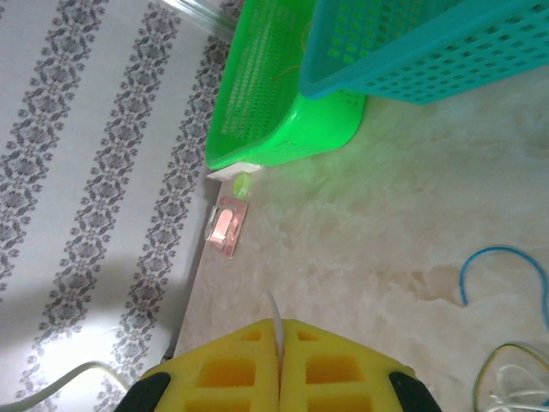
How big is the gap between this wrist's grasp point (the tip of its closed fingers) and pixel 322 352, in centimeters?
2.4

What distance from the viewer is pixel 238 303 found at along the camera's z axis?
489 mm

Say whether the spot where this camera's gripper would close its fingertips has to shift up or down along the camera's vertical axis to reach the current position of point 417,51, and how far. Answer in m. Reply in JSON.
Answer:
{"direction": "up", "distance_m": 0.116}

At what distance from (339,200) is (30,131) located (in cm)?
56.8

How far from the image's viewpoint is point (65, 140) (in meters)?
0.618

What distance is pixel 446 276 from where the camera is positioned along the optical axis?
0.233m

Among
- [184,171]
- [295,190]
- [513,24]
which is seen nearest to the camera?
[513,24]

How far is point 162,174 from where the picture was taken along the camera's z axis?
2.317 feet

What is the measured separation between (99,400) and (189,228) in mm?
375

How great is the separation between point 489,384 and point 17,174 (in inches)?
28.07

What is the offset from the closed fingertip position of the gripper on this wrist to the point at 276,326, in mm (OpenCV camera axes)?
(0, -6, -10)

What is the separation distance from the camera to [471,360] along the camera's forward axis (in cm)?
20.4

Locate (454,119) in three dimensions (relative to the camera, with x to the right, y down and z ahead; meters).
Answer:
(0.141, -0.071, 0.263)

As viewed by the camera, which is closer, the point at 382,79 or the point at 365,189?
the point at 382,79

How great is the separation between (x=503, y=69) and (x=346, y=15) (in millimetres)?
130

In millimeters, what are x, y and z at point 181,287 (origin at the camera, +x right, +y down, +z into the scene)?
(-202, 168, 729)

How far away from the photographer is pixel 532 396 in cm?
17.5

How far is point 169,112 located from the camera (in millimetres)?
710

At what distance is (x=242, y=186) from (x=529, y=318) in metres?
0.447

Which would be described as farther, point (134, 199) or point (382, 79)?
point (134, 199)

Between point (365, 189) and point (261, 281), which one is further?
point (261, 281)

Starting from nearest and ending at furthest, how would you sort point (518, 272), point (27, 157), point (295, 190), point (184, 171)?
point (518, 272) → point (295, 190) → point (27, 157) → point (184, 171)

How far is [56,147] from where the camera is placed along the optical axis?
2.006ft

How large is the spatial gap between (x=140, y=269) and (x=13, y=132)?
33.1 centimetres

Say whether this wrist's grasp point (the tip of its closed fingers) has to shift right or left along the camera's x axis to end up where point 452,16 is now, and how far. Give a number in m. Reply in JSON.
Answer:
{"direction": "right", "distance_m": 0.082}

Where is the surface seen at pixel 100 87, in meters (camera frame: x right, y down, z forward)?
(-0.335, -0.234, 0.644)

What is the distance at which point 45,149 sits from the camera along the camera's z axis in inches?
23.72
